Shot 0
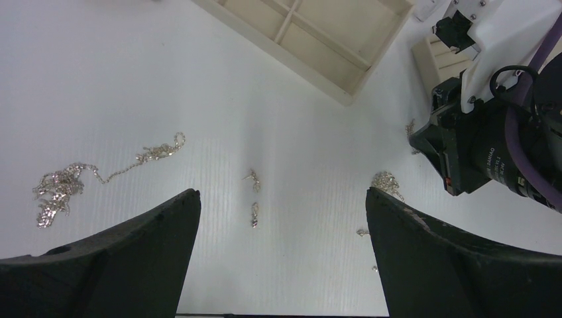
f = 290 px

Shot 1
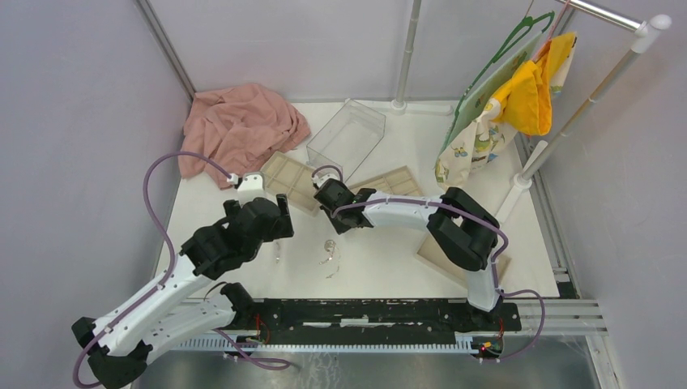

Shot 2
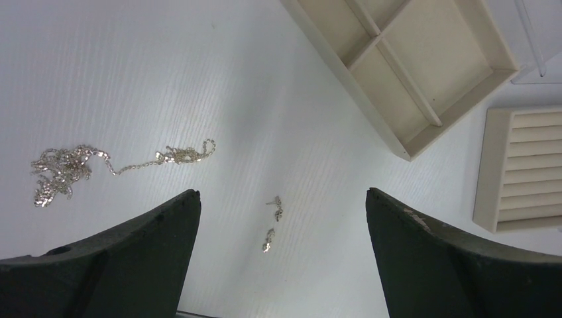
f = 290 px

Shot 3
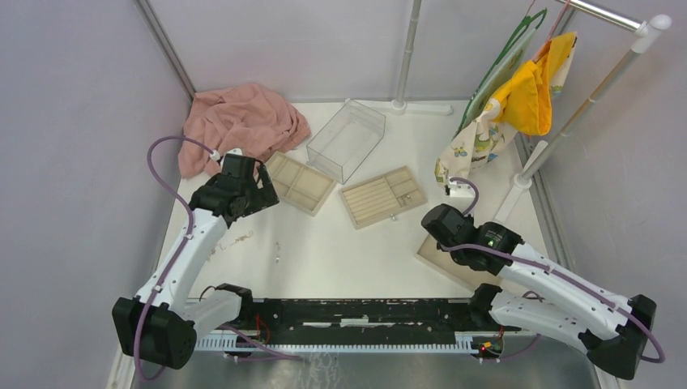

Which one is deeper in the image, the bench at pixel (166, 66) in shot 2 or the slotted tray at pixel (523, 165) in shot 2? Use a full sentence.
Out of the slotted tray at pixel (523, 165) in shot 2 and the bench at pixel (166, 66) in shot 2, the one further from the camera is the slotted tray.
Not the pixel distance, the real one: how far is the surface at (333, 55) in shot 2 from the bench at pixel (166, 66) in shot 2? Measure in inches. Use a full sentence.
Taking depth into account, the surface at (333, 55) in shot 2 and the bench at pixel (166, 66) in shot 2 are 5.8 inches apart.
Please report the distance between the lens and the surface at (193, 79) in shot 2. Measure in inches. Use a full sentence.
The picture puts the surface at (193, 79) in shot 2 at a depth of 10.1 inches.
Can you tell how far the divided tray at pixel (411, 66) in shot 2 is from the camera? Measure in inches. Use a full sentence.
The distance from the camera to the divided tray at pixel (411, 66) in shot 2 is 10.7 inches.
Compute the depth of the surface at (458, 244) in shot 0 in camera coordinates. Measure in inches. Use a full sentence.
The camera is separated from the surface at (458, 244) in shot 0 by 3.0 inches.
